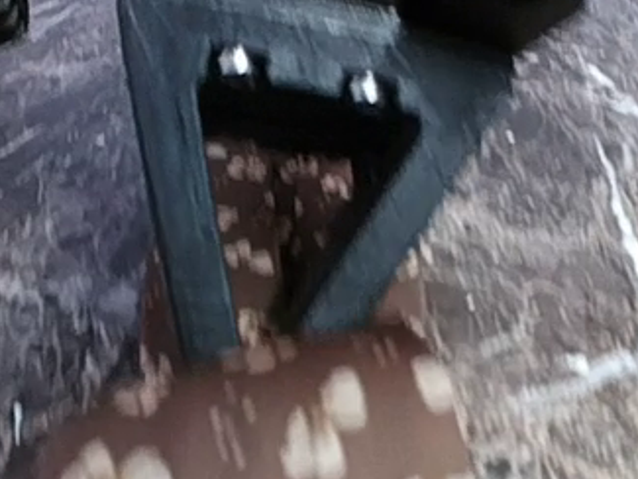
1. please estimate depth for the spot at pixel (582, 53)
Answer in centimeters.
28.7 cm
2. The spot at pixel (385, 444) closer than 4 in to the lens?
yes
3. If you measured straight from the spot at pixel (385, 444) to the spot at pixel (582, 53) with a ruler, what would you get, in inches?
10.6 in
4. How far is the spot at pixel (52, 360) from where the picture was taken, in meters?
0.143 m
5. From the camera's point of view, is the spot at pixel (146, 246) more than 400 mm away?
no
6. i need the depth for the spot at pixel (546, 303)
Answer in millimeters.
161 mm
